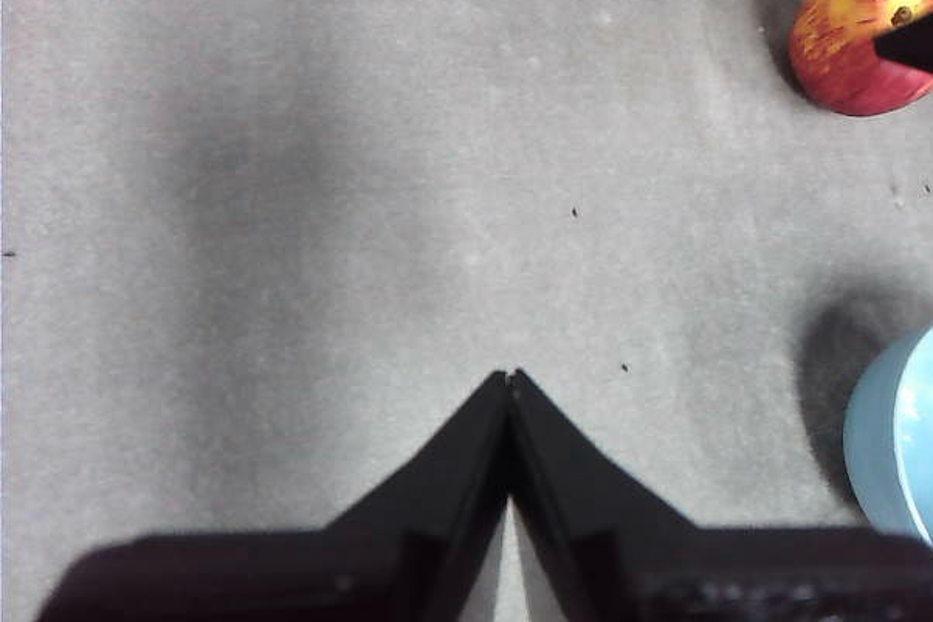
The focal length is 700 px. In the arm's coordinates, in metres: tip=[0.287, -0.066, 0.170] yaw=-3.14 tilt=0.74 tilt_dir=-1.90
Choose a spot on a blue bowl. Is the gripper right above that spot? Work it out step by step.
Blue bowl: pixel (918, 427)
Where the gripper would land: (388, 462)
Offset right in the picture ≈ 0.252 m
Offset up in the picture ≈ 0.019 m
Picture right, in the arm's axes = (cos(yaw), sin(yaw)) = (cos(-3.14), sin(-3.14)) = (-1.000, -0.002)
Picture up, in the arm's axes = (-sin(yaw), cos(yaw)) = (0.002, -1.000)
Move = offset right · picture right + offset up · picture up = 0.252 · (-1.000, -0.002) + 0.019 · (0.002, -1.000) = (-0.252, -0.020) m
New position = tip + move = (0.287, -0.066) + (-0.252, -0.020) = (0.035, -0.086) m
Length of the move = √((-0.252)² + (-0.020)²) = 0.253 m
Lined up (within 0.02 m)? 0.253 ≥ 0.02, so no
